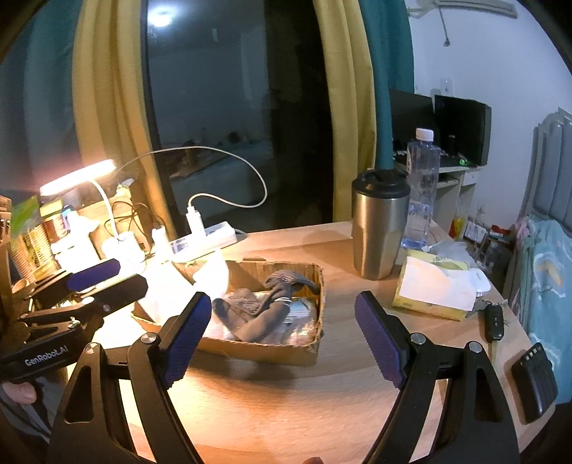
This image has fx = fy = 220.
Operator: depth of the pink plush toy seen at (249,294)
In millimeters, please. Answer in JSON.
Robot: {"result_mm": null}
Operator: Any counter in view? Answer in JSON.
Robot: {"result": true}
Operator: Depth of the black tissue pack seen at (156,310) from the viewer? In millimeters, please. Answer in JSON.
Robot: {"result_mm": null}
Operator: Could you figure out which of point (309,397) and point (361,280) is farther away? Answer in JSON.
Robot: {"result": "point (361,280)"}
